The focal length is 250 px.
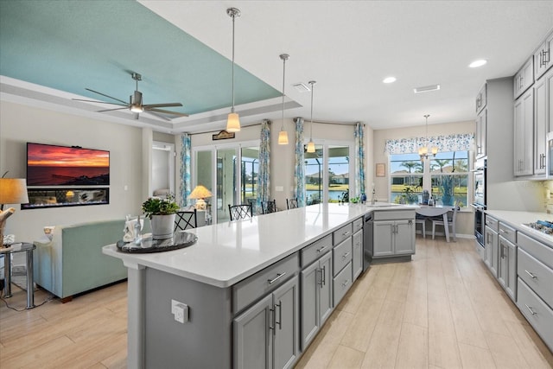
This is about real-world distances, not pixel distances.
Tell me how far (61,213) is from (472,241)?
877 cm

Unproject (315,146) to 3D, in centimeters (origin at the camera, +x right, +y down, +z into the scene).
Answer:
(97, -94, 624)

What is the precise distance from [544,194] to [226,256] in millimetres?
4208

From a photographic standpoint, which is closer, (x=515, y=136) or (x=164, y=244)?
(x=164, y=244)

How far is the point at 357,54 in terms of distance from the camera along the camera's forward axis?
2969 millimetres

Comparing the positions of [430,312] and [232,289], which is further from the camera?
[430,312]

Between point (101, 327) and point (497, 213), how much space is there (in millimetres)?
4642

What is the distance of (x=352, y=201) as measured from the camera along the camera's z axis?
470 cm

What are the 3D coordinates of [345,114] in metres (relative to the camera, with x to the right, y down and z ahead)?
(1.49, -1.52, 5.50)

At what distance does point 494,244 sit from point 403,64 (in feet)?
8.49

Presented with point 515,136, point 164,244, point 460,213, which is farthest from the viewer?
point 460,213

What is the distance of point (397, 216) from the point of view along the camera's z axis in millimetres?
4020

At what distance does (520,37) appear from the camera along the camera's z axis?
2.59 m

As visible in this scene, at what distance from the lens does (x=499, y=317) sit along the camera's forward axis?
2.47 metres

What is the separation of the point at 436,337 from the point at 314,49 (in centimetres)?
306

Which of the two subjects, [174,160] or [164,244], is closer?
[164,244]

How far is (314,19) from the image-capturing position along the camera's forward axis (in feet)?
7.62

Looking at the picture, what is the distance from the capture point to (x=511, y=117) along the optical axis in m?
3.50

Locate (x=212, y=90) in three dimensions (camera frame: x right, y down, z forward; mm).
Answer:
(-1210, -1771, 4754)

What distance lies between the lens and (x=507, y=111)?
3.52 metres

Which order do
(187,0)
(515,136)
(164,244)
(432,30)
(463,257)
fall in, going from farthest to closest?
(463,257), (515,136), (432,30), (187,0), (164,244)

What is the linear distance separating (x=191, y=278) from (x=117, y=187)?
6160 millimetres

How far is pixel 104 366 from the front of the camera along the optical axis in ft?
6.03
